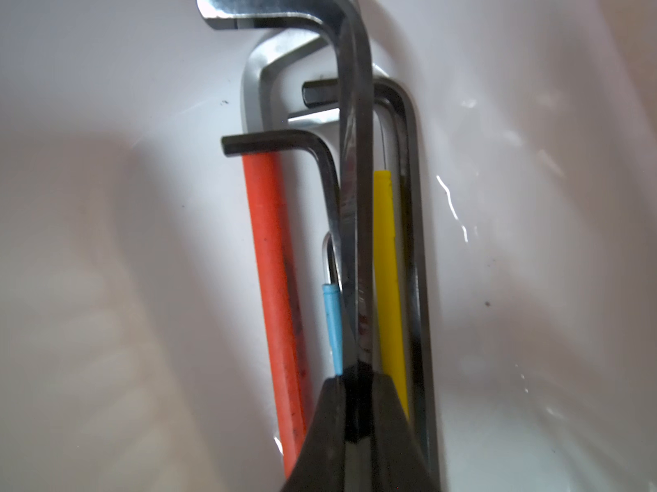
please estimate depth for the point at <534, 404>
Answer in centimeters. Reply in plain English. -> The depth at the point at <534, 404> is 10.7 centimetres.
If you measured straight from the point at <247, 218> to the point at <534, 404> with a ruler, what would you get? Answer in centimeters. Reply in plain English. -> The distance of the point at <247, 218> from the point at <534, 404> is about 13.8 centimetres.
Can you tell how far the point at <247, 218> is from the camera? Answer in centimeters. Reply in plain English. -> From the viewpoint of this photo, the point at <247, 218> is 11.8 centimetres away.
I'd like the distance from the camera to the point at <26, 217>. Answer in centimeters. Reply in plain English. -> From where the picture was taken, the point at <26, 217> is about 11.9 centimetres away.
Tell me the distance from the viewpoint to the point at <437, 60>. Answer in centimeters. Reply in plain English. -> The depth at the point at <437, 60> is 10.1 centimetres.
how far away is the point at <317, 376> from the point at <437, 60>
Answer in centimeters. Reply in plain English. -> The point at <317, 376> lies at a distance from the point at <437, 60> of about 12.5 centimetres.
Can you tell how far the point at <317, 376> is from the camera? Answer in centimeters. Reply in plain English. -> The depth of the point at <317, 376> is 11.5 centimetres.
